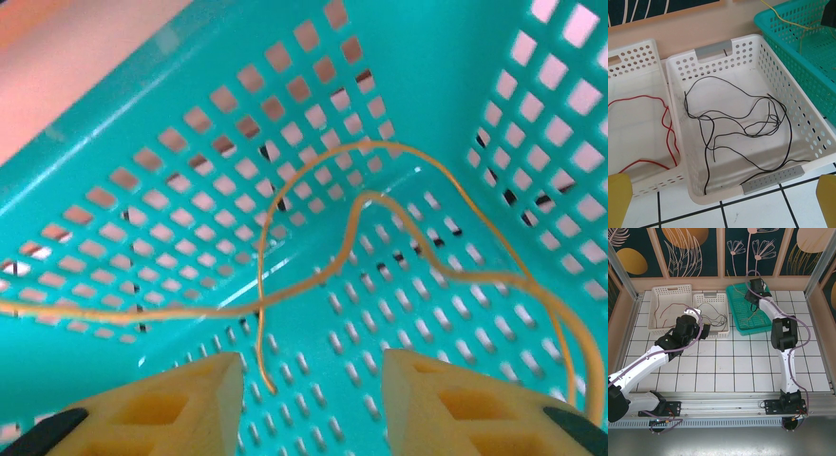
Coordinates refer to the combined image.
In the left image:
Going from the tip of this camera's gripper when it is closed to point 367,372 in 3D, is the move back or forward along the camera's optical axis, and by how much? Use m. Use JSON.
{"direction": "forward", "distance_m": 0.070}

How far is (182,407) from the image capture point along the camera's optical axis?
6.9cm

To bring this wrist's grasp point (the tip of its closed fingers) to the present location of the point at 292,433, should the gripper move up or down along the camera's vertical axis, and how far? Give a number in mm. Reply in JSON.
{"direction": "down", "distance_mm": 56}

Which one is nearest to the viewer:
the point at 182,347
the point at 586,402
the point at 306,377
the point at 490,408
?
the point at 490,408

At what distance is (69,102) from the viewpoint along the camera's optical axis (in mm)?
175

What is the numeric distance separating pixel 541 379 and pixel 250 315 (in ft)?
0.415

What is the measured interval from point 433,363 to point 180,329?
15.0 cm

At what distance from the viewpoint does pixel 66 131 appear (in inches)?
4.34

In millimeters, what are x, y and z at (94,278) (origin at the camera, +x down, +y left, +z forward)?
(19, 84, 150)

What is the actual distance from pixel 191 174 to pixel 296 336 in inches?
3.56

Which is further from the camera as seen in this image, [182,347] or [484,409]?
[182,347]

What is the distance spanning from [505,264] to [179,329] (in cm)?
15.9

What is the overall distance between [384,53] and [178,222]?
0.318 ft

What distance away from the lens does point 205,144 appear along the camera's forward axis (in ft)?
0.412

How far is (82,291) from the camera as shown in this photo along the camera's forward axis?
0.508ft

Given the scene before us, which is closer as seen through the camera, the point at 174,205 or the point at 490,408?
the point at 490,408

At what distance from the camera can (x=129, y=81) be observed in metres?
0.106

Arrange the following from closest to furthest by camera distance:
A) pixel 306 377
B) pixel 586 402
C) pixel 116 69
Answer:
pixel 116 69, pixel 586 402, pixel 306 377

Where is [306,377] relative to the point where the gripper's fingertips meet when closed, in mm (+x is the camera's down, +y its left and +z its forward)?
(32, 0, 78)

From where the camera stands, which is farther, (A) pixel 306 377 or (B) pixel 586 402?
(A) pixel 306 377

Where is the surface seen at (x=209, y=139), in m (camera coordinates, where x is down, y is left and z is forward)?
(-0.031, 0.031, 0.125)

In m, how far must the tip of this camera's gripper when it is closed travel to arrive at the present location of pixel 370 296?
0.083

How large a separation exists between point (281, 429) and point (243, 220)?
9.7 centimetres

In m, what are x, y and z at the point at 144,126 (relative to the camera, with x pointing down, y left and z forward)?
(-0.031, 0.048, 0.112)

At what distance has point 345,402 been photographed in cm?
16.3

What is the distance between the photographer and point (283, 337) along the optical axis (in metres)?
0.180

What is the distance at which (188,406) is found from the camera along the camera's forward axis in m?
0.066
